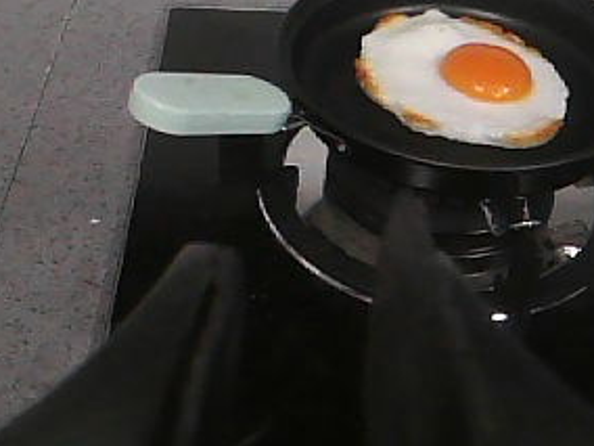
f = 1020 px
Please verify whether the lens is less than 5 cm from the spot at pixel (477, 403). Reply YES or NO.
NO
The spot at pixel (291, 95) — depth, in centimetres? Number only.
40.5
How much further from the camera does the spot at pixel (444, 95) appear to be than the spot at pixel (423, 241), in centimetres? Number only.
31.1
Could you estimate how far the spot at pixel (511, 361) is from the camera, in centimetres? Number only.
9.4
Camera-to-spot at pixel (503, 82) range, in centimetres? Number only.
44.1
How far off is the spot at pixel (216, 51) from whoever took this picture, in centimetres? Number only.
59.0
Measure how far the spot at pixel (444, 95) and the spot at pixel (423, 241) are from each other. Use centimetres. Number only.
32.0
